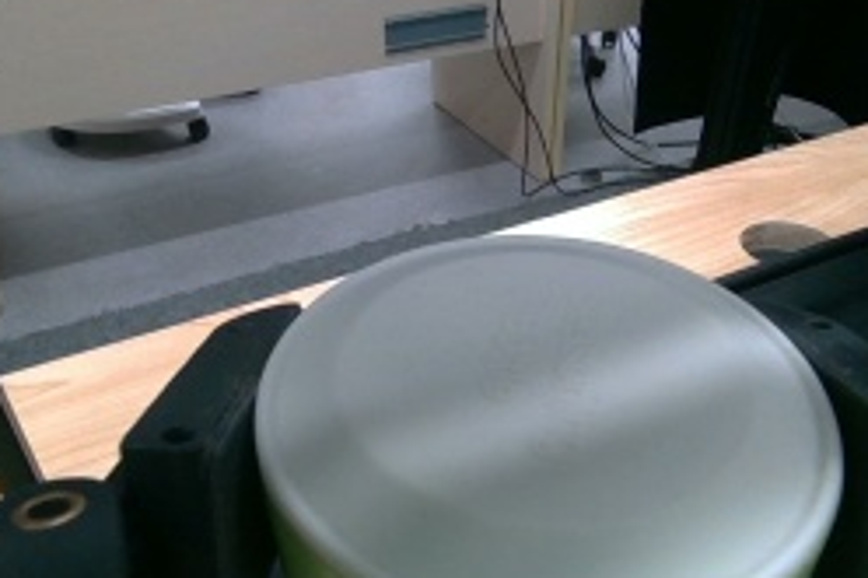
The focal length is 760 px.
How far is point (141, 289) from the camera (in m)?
1.53
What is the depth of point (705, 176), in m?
0.47
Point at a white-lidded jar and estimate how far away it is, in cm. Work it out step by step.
Position in the image: (551, 460)
Edges: (267, 483), (838, 483)
Apparent span = 838 - 267 = 571 px
True span ~ 5.2 cm
Distance from the camera = focal length * true span / apparent span = 760 * 5.2 / 571 = 6.9 cm
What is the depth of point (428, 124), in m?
2.20
